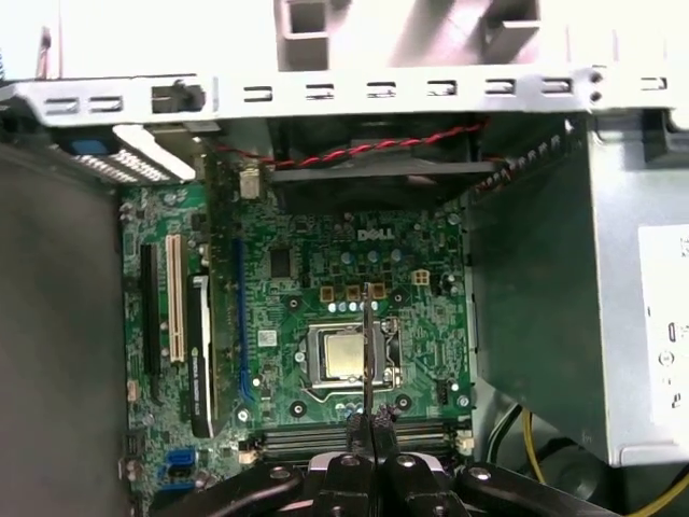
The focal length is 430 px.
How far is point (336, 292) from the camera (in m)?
0.306
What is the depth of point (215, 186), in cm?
25.1
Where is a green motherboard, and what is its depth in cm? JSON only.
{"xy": [242, 327], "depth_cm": 29.4}
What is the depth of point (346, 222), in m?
0.309
